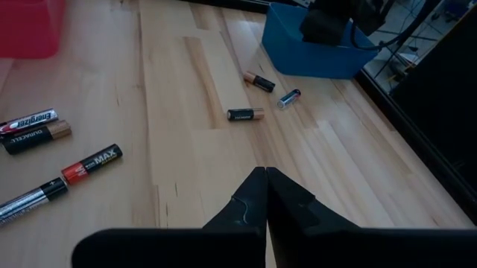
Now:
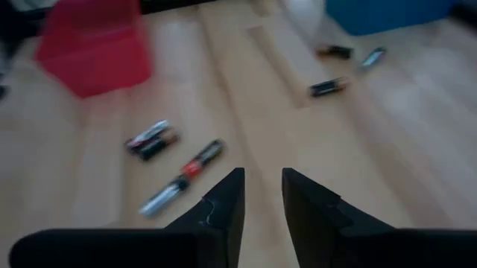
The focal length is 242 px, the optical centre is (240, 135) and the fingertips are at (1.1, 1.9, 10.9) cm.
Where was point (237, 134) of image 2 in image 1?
[142, 143]
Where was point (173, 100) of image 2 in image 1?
[76, 89]
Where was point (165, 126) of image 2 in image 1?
[54, 117]
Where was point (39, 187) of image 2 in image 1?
out of view
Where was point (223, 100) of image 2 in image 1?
[137, 104]
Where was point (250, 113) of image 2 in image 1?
[161, 124]
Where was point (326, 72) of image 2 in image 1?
[248, 100]
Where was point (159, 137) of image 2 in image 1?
[45, 128]
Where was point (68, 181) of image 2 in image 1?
out of view
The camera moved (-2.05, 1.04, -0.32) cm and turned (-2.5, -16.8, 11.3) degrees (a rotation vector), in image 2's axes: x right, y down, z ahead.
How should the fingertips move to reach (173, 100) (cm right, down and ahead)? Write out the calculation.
Match in image 1: (76, 89)
Lens distortion: small, but the point shifts too little to triangulate reliably
Depth by eye ≈ 31.8 cm
Right of the camera = (x - centre x) × depth / focal length = (173 - 240) × 31.8 / 242 = -8.8 cm
Down from the camera = (y - centre y) × depth / focal length = (100 - 135) × 31.8 / 242 = -4.6 cm
From the fingertips = (right, down, depth) - fingertips = (-8.8, -4.6, 31.8) - (1.1, 1.9, 10.9) = (-9.9, -6.5, 20.9) cm
Would closing now pinch that exact spot? no
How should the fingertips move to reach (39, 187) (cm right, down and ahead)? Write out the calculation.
Match in image 1: out of view, so can't triangulate
Depth by eye ≈ 25.3 cm
Right of the camera ≈ -21.4 cm
Down from the camera ≈ 5.5 cm
From the fingertips = (right, down, depth) - fingertips = (-21.4, 5.5, 25.3) - (1.1, 1.9, 10.9) = (-22.5, 3.6, 14.4) cm
Would closing now pinch that exact spot? no
